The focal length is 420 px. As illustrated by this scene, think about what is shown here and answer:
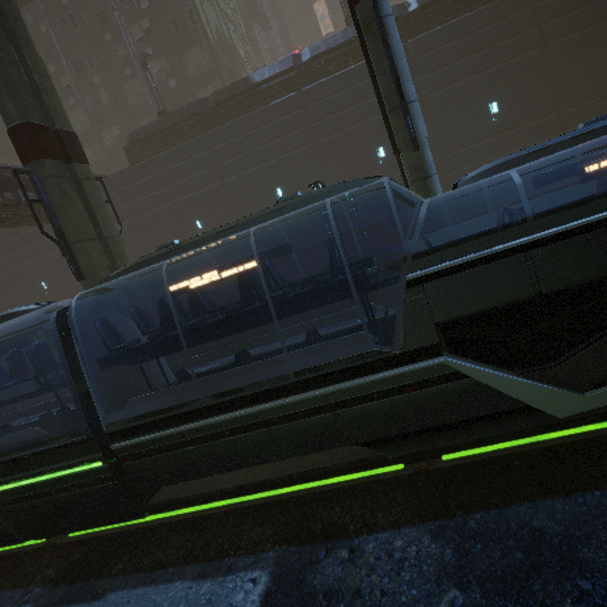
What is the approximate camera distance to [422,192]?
35.1ft

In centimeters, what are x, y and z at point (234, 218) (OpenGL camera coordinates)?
(-413, 513, -2567)

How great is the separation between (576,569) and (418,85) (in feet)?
74.0

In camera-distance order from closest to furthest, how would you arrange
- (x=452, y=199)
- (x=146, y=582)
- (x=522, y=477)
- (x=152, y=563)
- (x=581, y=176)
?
(x=581, y=176)
(x=522, y=477)
(x=146, y=582)
(x=152, y=563)
(x=452, y=199)

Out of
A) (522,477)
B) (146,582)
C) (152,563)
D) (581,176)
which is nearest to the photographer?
(581,176)

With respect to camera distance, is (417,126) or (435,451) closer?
(435,451)

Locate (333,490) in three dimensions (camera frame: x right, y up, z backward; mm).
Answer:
(680, -4105, -9067)

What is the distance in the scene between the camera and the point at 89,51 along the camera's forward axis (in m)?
35.2

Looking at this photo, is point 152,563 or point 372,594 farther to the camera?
point 152,563

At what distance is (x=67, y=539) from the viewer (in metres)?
11.2

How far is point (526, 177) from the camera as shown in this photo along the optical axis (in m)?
21.6

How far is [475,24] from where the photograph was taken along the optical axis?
811 inches

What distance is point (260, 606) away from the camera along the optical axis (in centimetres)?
695

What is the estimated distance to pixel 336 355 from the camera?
7.00 m

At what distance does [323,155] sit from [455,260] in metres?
18.9

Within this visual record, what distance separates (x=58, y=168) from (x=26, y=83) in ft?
8.70

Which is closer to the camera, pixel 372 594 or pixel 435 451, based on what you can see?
pixel 372 594

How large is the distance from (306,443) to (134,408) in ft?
11.0

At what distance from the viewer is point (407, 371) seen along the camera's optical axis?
22.4ft

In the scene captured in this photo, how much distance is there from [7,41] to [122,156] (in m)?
25.6

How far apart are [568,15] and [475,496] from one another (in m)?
23.2

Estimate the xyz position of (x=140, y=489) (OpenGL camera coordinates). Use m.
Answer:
(-3.39, -3.91, -8.86)

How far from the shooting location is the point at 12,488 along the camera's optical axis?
953 centimetres
